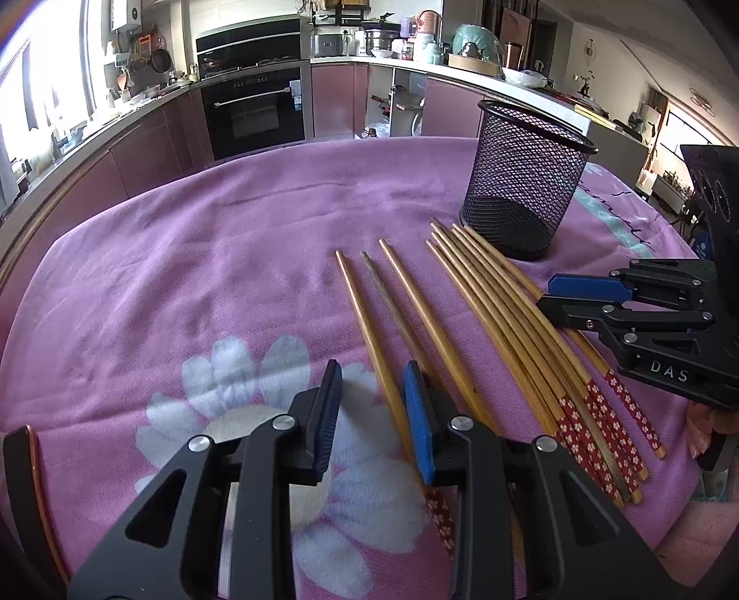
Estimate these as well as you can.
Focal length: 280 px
### Which one is farther, camera-wise: the spot at x=324, y=367 or the spot at x=545, y=119?
The spot at x=545, y=119

### Which one is farther, camera-wise: the spot at x=353, y=405 or the spot at x=377, y=62?
The spot at x=377, y=62

### Which one is farther, camera-wise: the spot at x=271, y=261 or the spot at x=290, y=114?
The spot at x=290, y=114

### Can you tell how far the spot at x=583, y=348 is from the camera? A rough figure will do. Write numbers in words.
Five inches

### Measure the spot at x=324, y=367 to the spot at x=545, y=119, straight line. A rough figure will do. Write numbers in words.
Nine inches

### Report the point-to-point distance between the spot at x=583, y=348 and the spot at x=290, y=114. A rough figure will do. Write numbers in words.
Ninety-one inches

